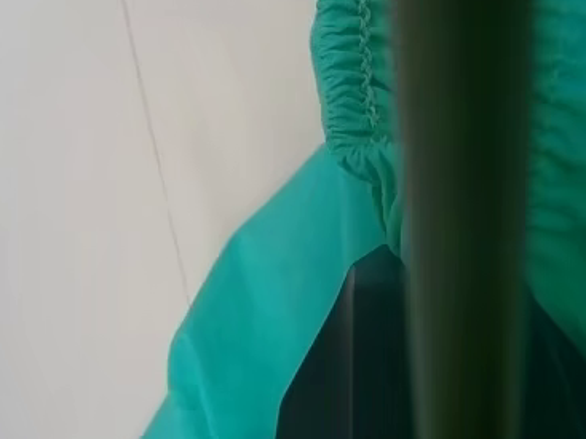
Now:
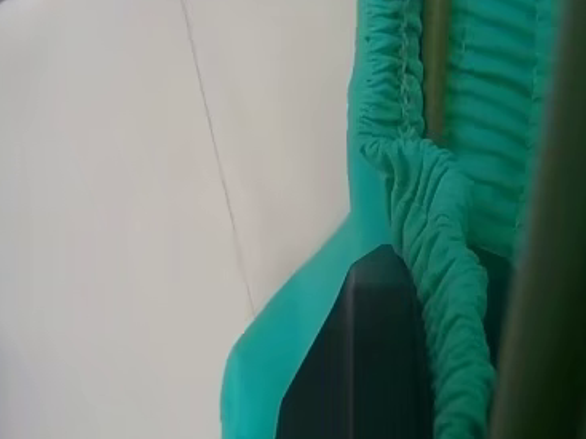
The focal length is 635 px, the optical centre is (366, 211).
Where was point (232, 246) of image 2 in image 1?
[160, 196]
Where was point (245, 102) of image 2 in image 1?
[175, 48]
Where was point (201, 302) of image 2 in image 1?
[129, 254]
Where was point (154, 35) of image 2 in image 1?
out of view
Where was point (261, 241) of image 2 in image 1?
[189, 191]
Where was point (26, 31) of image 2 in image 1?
out of view
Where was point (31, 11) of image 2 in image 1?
out of view
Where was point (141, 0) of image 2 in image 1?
out of view
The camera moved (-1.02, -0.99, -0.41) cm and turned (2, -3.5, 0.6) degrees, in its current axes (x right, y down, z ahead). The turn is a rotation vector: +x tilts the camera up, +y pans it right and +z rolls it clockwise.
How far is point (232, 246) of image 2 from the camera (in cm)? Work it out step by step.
Match in image 1: (160, 196)
Lens distortion: small
Corrected for the turn = (160, 196) rotated by (-2, 3.5, -0.6) degrees = (202, 220)
Parallax in x = 202 - 232 = -30 px
Pixels from centre = 202 - 366 = -164 px
Depth = (focal length * move right - pixels from centre * move ahead) / parallax = (635 * (-1.02) - (-164) * (-0.41)) / (-30) = (-647.7 - 67.24) / (-30) = -714.94 / (-30) = 23.8 cm
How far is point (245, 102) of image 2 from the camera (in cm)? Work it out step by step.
Match in image 1: (175, 48)
Lens distortion: small
Corrected for the turn = (175, 48) rotated by (-2, 3.5, -0.6) degrees = (216, 76)
Parallax in x = 216 - 245 = -29 px
Pixels from centre = 216 - 366 = -150 px
Depth = (focal length * move right - pixels from centre * move ahead) / parallax = (635 * (-1.02) - (-150) * (-0.41)) / (-29) = (-647.7 - 61.5) / (-29) = -709.2 / (-29) = 24.5 cm
